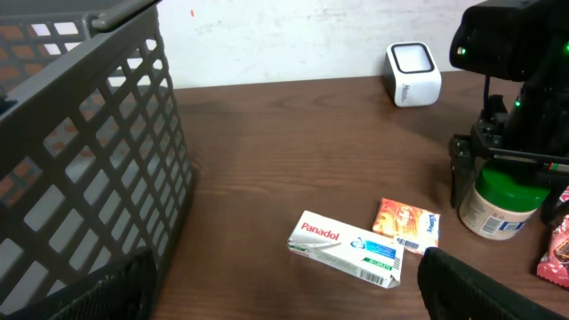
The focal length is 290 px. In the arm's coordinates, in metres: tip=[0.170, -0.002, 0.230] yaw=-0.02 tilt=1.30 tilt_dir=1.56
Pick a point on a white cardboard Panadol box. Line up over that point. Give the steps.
White cardboard Panadol box: at (352, 249)
Going straight down, the gripper lands: below the picture
Gap right in the picture ≈ 0.065 m
Gap up in the picture ≈ 0.131 m
Picture right, in the arm's axes = (cos(yaw), sin(yaw)) = (cos(-0.02), sin(-0.02)) = (1.000, -0.020)
Picture up, in the arm's axes = (-sin(yaw), cos(yaw)) = (0.020, 1.000)
Move = gap right × picture right + gap up × picture up = 0.065 × (1.000, -0.020) + 0.131 × (0.020, 1.000) = (0.068, 0.130) m
Goal = tip + move = (0.170, -0.002) + (0.068, 0.130) = (0.238, 0.128) m
Distance to move = √(0.068² + 0.130²) = 0.147 m
Lined up to begin with (within 0.02 m)? 0.147 ≥ 0.02, so no
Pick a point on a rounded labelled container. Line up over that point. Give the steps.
Rounded labelled container: at (502, 201)
Going straight down, the gripper lands: below the picture
Gap right in the picture ≈ 0.227 m
Gap up in the picture ≈ 0.155 m
Picture right, in the arm's axes = (cos(yaw), sin(yaw)) = (cos(-0.02), sin(-0.02)) = (1.000, -0.020)
Picture up, in the arm's axes = (-sin(yaw), cos(yaw)) = (0.020, 1.000)
Move = gap right × picture right + gap up × picture up = 0.227 × (1.000, -0.020) + 0.155 × (0.020, 1.000) = (0.230, 0.150) m
Goal = tip + move = (0.170, -0.002) + (0.230, 0.150) = (0.400, 0.148) m
Distance to move = √(0.230² + 0.150²) = 0.275 m
Lined up to begin with (within 0.02 m)? 0.275 ≥ 0.02, so no
